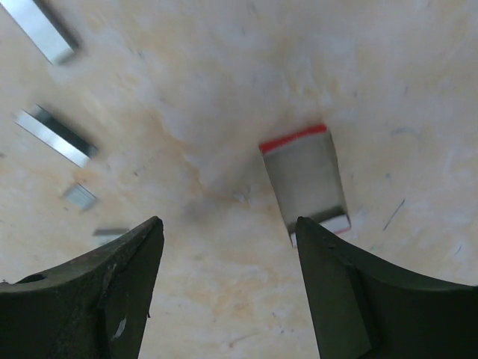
Please report the left/right offset of the small red-edged box located at x=301, y=158 from the gripper. (Unit: centimeters) Answer: 3.9 centimeters right
How much more forward travel do the fingers need to be level with the small red-edged box located at x=301, y=158 (centimeters)? Answer: 3.6 centimeters
